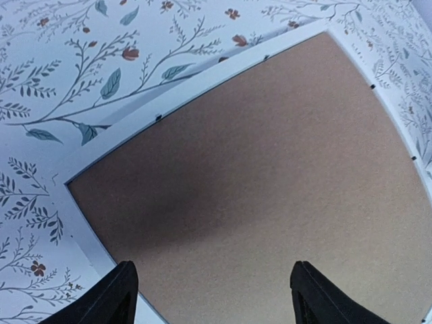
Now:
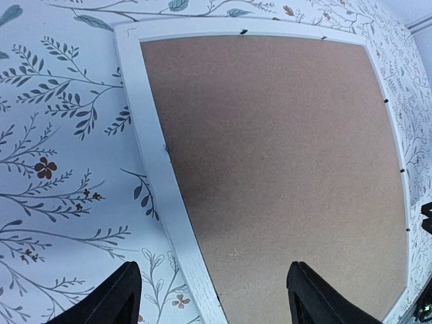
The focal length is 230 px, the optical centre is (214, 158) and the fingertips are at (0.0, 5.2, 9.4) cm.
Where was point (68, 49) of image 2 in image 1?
[28, 167]
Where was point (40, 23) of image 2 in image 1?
[4, 145]
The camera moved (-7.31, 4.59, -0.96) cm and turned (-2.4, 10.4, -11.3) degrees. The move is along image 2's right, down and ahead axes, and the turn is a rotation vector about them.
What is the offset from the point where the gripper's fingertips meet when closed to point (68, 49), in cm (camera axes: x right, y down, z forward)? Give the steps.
Match in image 1: (28, 167)
Lens distortion: too large to triangulate
Depth by eye ~ 12.8 cm
Right of the camera ~ -10.3 cm
Down from the camera ~ -7.7 cm
From the fingertips = (right, down, depth) - fingertips = (-10.3, -7.7, 12.8) - (0.0, 5.2, 9.4) = (-10.3, -12.9, 3.4) cm
Between the fingers? no
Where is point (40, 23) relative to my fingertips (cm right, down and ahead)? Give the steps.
Match in image 1: (4, 145)
Lens distortion: too large to triangulate
Depth by eye ~ 11.9 cm
Right of the camera ~ -13.1 cm
Down from the camera ~ -10.2 cm
From the fingertips = (right, down, depth) - fingertips = (-13.1, -10.2, 11.9) - (0.0, 5.2, 9.4) = (-13.1, -15.4, 2.5) cm
Between the fingers? no
